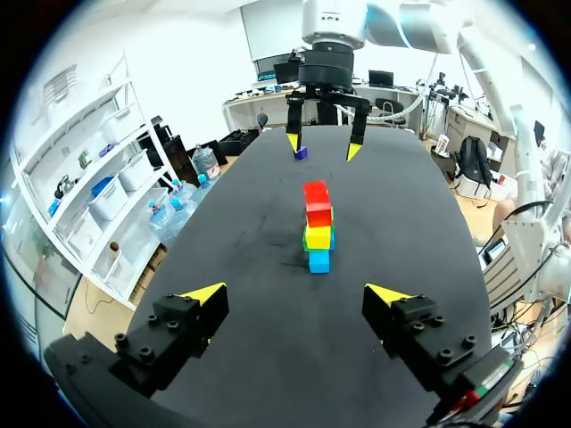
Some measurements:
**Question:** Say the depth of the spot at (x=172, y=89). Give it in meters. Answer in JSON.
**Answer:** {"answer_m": 1.564}

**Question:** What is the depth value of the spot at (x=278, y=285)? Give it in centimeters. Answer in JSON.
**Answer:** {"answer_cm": 28.8}

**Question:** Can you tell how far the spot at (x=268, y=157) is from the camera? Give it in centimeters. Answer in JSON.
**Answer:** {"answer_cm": 60.7}

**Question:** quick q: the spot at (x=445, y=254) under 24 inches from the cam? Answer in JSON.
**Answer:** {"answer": true}

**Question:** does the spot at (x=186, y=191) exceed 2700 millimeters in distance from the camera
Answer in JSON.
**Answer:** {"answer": false}

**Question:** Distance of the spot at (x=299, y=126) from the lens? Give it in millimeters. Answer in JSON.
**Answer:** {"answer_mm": 288}

